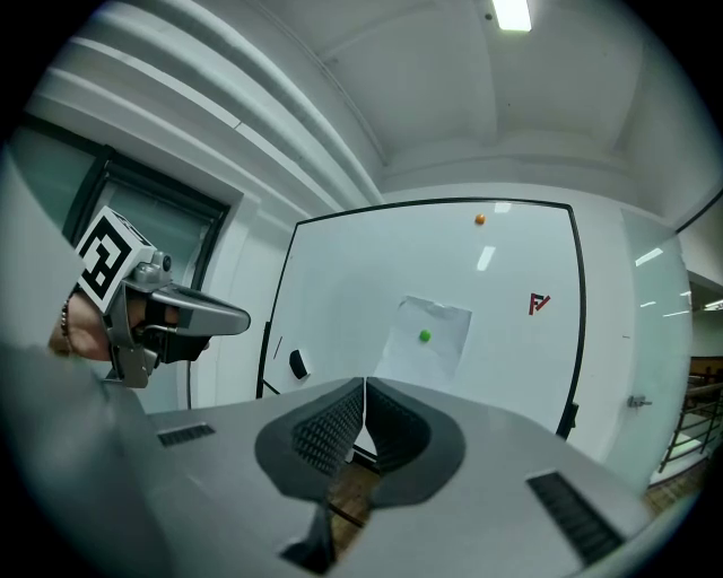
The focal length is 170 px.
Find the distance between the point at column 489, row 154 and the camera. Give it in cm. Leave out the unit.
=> 122.9
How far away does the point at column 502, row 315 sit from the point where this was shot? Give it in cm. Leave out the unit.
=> 37.0
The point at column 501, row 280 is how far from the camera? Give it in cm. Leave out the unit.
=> 38.9
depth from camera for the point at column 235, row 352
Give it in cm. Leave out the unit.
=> 80.2
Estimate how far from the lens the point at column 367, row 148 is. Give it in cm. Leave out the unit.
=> 157.8
